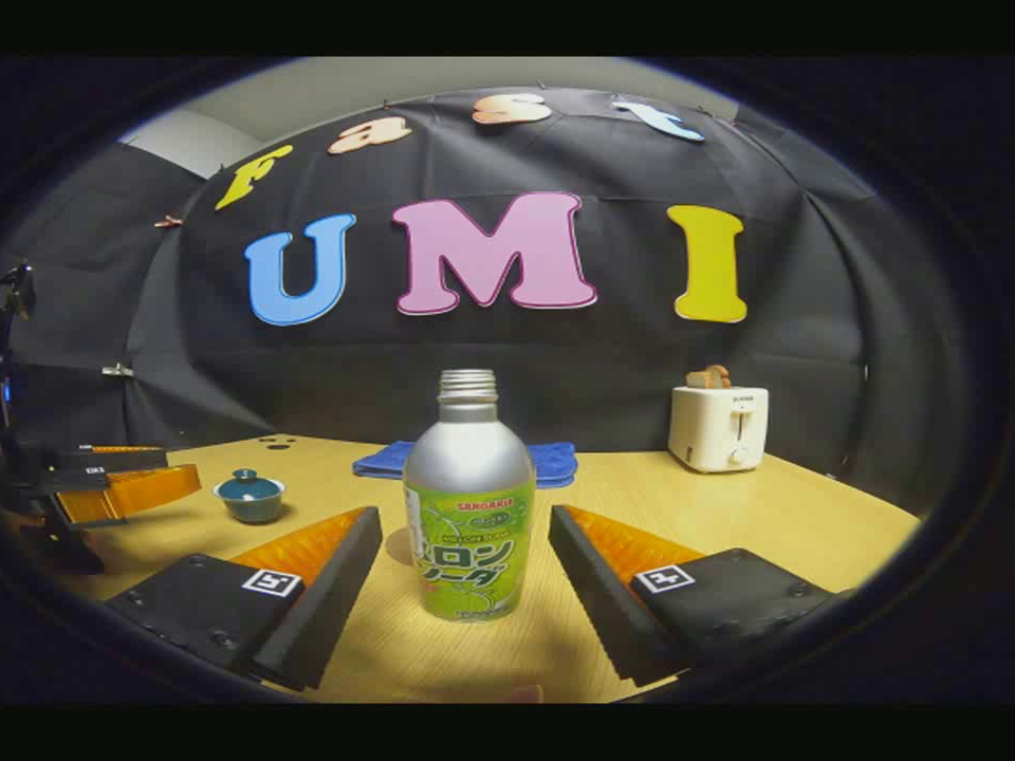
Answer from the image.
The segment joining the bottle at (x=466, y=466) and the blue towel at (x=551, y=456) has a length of 0.393m.
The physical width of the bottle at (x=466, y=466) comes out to 0.067m.
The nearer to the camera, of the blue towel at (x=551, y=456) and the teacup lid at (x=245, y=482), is the teacup lid.
